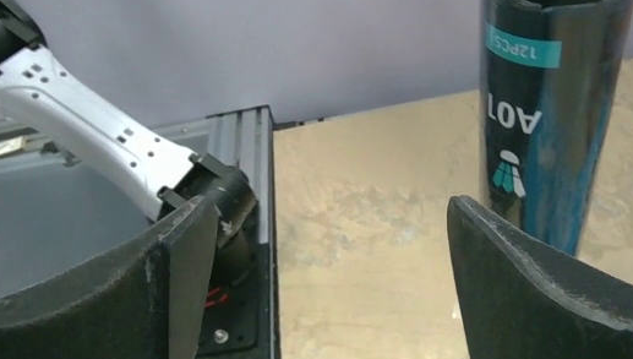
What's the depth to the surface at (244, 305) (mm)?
Roughly 564 millimeters.
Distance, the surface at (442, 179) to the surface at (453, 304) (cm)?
Roughly 17.3 centimeters.
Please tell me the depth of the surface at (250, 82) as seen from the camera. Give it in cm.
Roughly 78.4 centimeters.
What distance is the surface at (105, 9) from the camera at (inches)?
Roughly 27.3 inches.
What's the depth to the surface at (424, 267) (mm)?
Roughly 563 millimeters.
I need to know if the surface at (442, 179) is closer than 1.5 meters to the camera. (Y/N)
Y.
